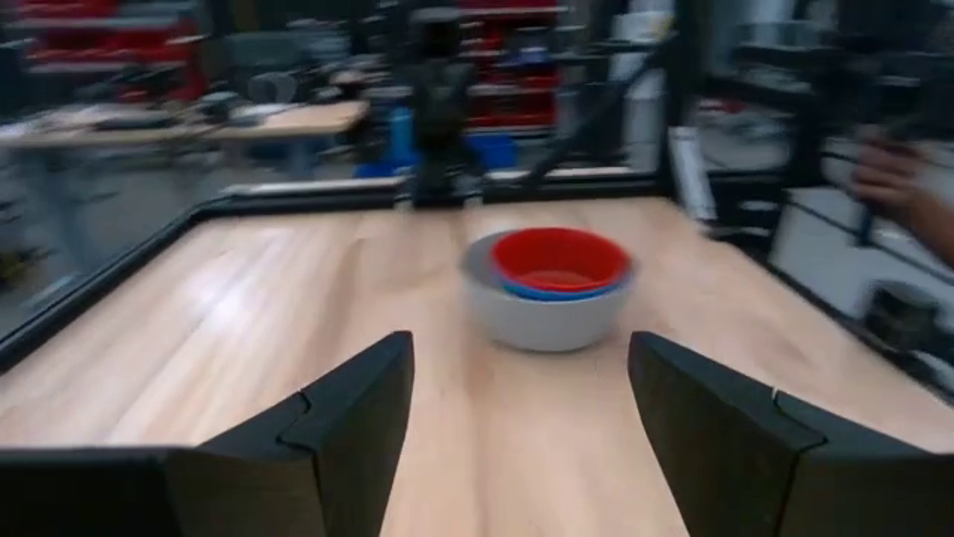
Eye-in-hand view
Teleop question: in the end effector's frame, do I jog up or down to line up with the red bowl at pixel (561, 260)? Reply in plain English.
Go down.
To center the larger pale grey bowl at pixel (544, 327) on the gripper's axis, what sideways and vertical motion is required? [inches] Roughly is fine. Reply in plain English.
You'd move 2 inches right and 5 inches down.
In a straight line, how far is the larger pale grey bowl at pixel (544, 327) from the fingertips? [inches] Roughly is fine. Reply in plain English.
Something like 11 inches.
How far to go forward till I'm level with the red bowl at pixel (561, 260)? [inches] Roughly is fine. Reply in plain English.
About 14 inches.
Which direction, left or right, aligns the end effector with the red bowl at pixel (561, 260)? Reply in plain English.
For the red bowl at pixel (561, 260), it's right.
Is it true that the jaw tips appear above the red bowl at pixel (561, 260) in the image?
No.
